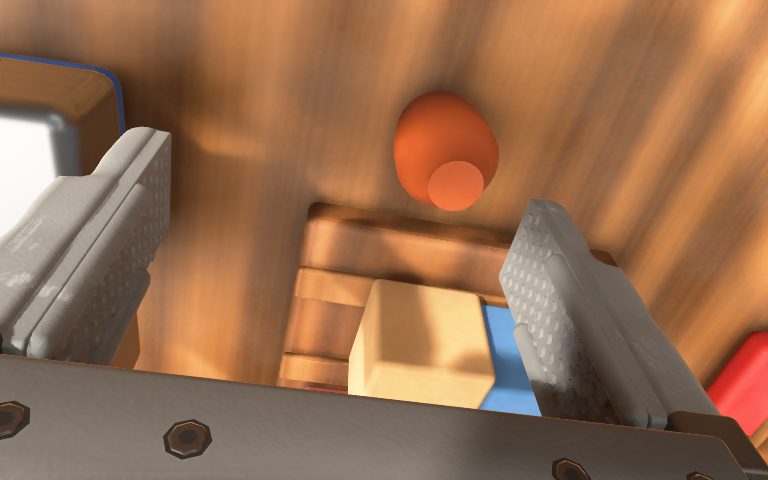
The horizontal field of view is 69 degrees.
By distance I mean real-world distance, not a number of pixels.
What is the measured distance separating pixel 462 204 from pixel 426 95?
4.8 cm

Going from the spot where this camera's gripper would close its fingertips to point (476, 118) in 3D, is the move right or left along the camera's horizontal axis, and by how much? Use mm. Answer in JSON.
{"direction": "right", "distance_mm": 40}

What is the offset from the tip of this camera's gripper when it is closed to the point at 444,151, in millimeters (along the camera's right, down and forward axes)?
(28, -20, 25)

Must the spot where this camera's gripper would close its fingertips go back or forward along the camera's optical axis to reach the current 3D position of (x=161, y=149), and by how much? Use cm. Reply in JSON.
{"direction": "back", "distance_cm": 2.2}

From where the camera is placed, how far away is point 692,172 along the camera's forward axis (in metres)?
0.24

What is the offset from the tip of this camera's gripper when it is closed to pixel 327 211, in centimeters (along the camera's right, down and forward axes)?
(-1.4, -0.4, 7.5)

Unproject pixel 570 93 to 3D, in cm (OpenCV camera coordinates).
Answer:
(7.2, -5.7, 21.6)

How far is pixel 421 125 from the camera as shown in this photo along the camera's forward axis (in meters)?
0.18

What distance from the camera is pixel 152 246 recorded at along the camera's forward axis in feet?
0.44

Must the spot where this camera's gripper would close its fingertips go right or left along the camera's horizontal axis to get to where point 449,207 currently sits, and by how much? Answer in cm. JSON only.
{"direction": "right", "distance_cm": 3.1}

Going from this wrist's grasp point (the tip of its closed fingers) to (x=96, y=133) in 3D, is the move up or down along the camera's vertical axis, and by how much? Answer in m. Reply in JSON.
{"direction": "up", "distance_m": 0.019}

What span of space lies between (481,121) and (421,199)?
34 millimetres

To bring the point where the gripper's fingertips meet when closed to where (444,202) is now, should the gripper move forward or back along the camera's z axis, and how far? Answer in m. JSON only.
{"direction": "forward", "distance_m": 0.029}

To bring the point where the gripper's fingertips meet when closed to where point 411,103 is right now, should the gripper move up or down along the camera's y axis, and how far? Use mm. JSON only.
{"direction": "up", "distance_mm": 43}

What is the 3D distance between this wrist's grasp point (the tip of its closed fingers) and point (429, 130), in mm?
47

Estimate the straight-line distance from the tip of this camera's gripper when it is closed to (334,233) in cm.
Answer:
7.2

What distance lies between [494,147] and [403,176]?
32mm

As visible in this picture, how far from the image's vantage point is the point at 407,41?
202 millimetres

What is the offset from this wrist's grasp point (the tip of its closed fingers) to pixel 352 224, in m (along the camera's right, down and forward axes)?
(-0.004, 0.002, 0.072)

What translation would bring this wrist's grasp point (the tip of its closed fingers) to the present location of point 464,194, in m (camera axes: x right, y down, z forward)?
(0.035, -0.007, 0.028)
